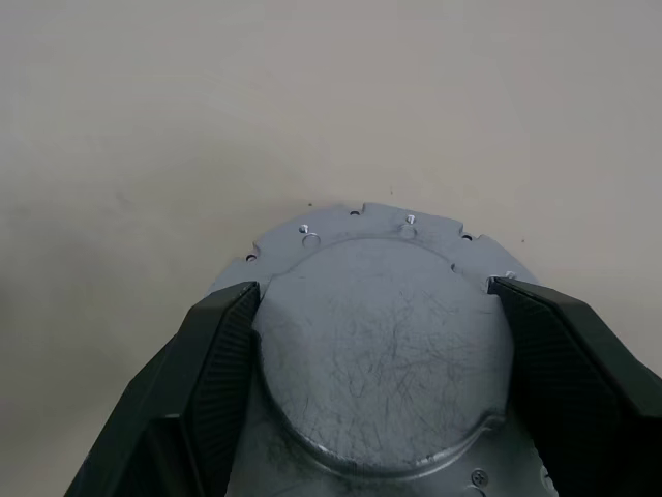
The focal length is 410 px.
> The grey lid near (383, 353) — depth?
a. 4.5 cm
b. 8.3 cm
b
> If you stretched a string from the grey lid near (383, 353) straight to the point at (485, 276), how long would it be?
a. 3.5 cm
b. 0.9 cm
c. 1.7 cm
d. 7.0 cm
a
> How far away does the point at (345, 272) sit from the point where this was shot?
a. 9.7 cm
b. 21.1 cm
a
